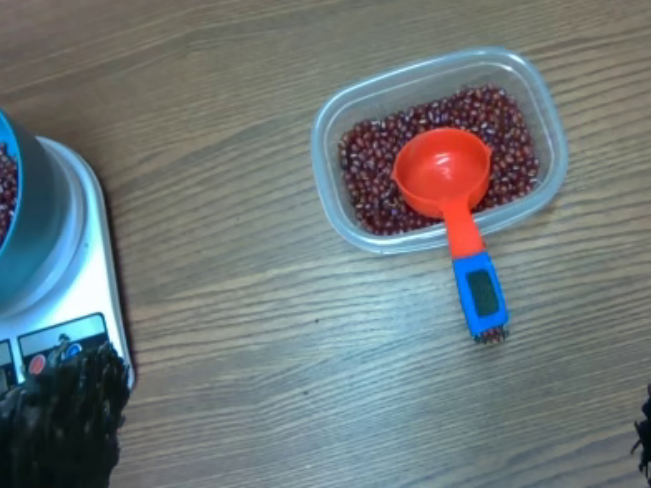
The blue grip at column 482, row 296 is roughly 2.3 centimetres across.
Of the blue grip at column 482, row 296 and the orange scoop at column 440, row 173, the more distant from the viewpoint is the orange scoop.
